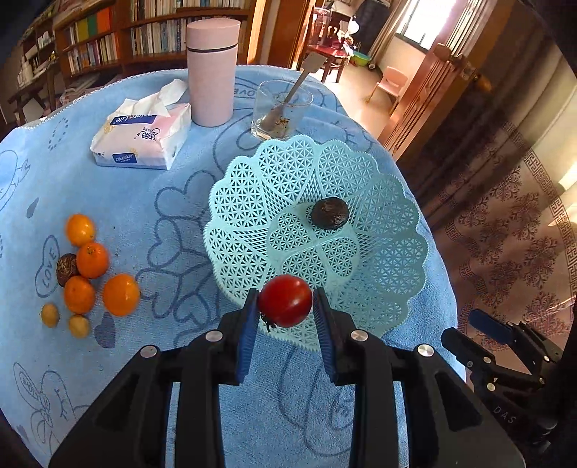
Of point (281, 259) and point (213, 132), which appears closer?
point (281, 259)

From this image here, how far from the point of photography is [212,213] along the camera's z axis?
0.181 metres

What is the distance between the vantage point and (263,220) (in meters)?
0.234

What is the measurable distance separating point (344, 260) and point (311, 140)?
0.137m

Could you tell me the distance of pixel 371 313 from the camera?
190mm

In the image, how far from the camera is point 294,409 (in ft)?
0.541

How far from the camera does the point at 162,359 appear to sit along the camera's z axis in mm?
63

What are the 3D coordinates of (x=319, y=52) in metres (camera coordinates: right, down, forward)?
(0.363, -2.033, 1.773)

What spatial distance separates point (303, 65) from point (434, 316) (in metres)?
0.368

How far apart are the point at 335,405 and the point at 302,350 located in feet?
0.238

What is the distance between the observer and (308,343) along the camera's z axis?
15.3cm

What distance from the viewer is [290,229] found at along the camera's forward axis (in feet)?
0.781

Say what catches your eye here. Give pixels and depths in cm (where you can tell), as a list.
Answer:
- brown fruit (66, 268)
- tissue pack (144, 140): 19.9 cm
- spoon (279, 111): 23.9 cm
- dark wrinkled fruit (330, 214): 22.2 cm
- pink flask (213, 68): 20.0 cm
- pale green lattice basket (324, 150): 23.9 cm

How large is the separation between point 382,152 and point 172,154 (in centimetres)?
30.1

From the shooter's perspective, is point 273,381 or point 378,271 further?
point 378,271

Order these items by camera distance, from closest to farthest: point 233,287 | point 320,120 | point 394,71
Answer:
point 233,287, point 320,120, point 394,71

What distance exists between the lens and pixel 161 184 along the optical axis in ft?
0.742

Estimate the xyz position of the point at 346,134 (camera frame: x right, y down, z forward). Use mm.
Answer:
(97, -166, 319)
